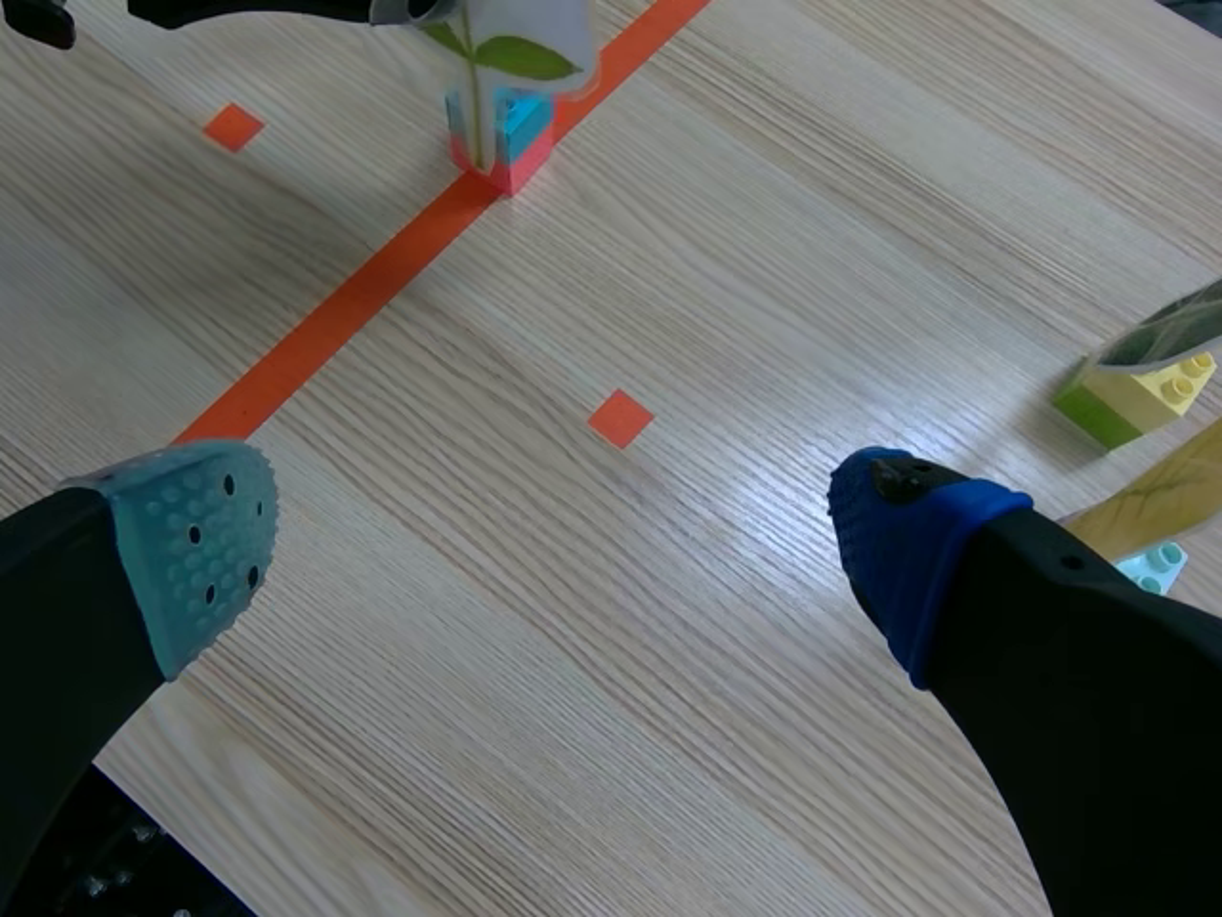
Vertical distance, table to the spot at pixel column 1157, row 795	8.9 inches
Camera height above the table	11.3 inches
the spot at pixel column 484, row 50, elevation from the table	3.3 inches
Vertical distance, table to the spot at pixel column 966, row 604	8.1 inches
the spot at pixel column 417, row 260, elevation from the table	0.0 inches
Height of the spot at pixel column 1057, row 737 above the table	8.5 inches
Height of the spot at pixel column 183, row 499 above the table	7.6 inches
